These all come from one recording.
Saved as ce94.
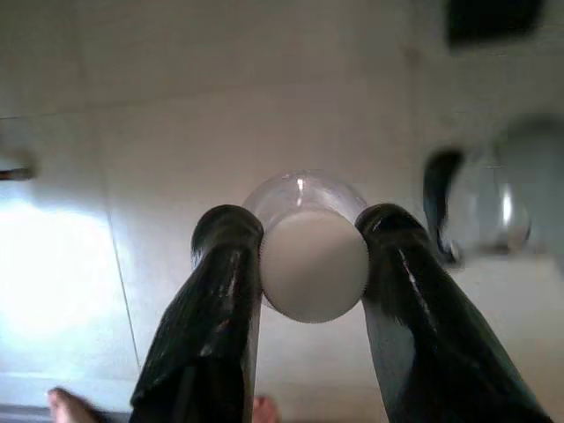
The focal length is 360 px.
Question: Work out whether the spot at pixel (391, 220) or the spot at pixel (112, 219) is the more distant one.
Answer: The spot at pixel (112, 219)

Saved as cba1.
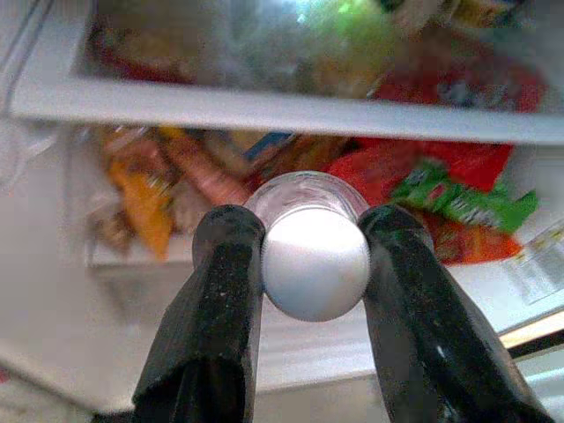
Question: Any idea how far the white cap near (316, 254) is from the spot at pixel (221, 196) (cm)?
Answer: 33 centimetres

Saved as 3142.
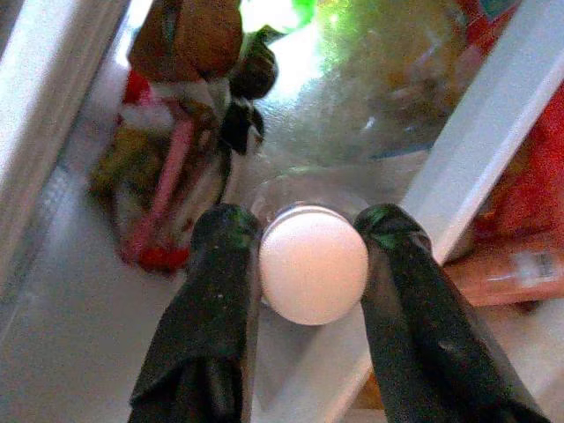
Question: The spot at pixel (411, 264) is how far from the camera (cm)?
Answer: 7 centimetres

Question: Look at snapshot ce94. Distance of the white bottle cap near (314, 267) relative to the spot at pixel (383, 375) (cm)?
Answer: 3 centimetres

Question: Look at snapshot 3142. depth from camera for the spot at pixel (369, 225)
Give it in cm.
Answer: 9 centimetres

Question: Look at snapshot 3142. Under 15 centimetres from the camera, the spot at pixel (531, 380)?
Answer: No

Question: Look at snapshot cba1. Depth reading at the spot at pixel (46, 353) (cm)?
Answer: 33 centimetres

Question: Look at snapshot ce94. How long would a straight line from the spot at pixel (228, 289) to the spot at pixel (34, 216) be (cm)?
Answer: 83 centimetres

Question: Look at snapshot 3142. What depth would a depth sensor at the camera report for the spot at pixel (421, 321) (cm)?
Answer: 6 centimetres

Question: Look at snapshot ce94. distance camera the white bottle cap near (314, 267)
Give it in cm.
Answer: 8 centimetres

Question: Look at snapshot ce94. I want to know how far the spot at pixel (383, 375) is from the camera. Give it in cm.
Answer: 8 centimetres

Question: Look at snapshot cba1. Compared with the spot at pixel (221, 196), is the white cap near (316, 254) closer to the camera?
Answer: Yes

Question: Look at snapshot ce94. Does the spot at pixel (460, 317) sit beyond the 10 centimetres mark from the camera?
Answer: No

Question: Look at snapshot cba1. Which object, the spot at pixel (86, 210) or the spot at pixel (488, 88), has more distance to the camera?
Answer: The spot at pixel (488, 88)

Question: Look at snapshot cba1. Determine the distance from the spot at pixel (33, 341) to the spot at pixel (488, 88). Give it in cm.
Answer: 55 centimetres

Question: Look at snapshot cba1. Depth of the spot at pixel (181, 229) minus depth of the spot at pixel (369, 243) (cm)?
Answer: 32 centimetres

